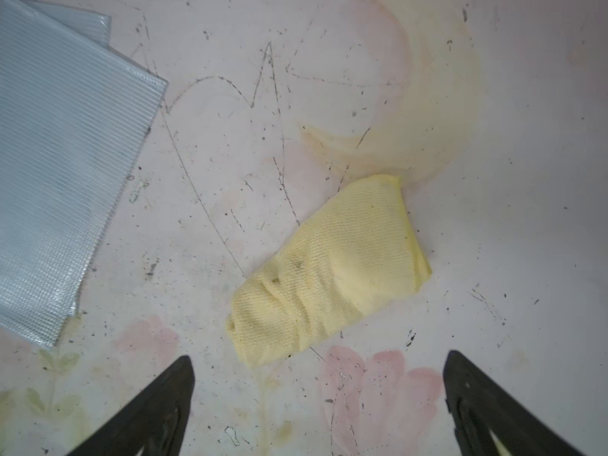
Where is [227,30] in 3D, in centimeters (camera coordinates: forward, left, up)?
(21.2, 6.2, 15.1)

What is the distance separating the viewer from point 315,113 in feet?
0.69

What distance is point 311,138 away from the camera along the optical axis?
211 mm

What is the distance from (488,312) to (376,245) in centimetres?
11.8

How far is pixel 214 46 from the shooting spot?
213 mm

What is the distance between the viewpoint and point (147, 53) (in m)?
0.22

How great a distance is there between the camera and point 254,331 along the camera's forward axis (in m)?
0.19

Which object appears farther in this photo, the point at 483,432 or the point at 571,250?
the point at 571,250

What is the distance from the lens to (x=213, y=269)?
0.735 ft

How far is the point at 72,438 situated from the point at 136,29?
0.34 metres

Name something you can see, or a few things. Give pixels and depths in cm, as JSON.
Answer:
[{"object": "cloth", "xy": [333, 273], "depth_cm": 18.8}]

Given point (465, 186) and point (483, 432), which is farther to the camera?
point (465, 186)

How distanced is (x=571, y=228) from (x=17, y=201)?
1.540 ft

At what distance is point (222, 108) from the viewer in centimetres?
21.5

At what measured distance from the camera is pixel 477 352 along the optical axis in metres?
0.21

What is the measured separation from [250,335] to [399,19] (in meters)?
0.26

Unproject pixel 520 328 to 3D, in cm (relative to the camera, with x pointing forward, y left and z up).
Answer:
(20.5, -18.1, -7.8)
